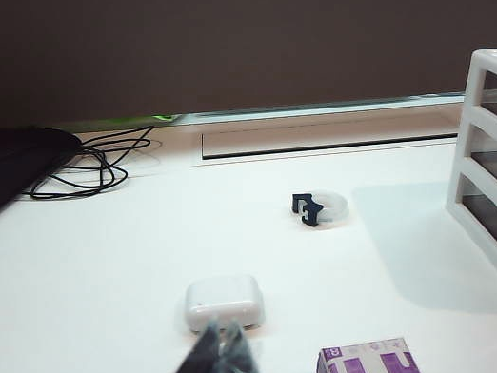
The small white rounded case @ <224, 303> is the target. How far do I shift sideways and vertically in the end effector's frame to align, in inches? You'd move 0.9 in to the left and 6.4 in down.
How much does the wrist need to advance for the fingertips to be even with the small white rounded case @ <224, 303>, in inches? Roughly 6.4 in ahead of the tips.
